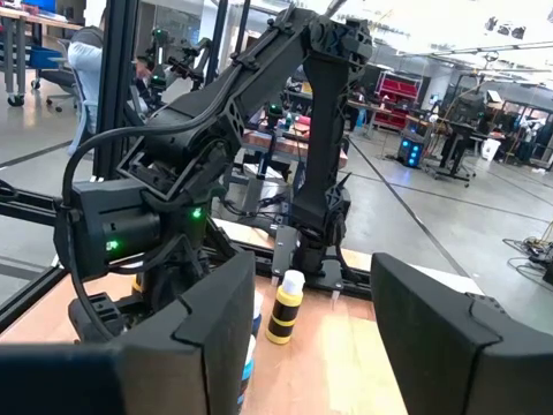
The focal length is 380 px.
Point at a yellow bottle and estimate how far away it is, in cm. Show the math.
Position in the image: (283, 306)
Endpoints: (277, 344), (295, 270)
Apparent span = sqrt((295 - 277)^2 + (344 - 270)^2) = 76 px
Physical span: about 10.5 cm
Depth = focal length * physical span / apparent span = 380 * 10.5 / 76 = 52.5 cm
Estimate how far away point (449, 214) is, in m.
4.274
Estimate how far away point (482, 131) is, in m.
5.535
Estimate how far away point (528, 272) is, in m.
3.258
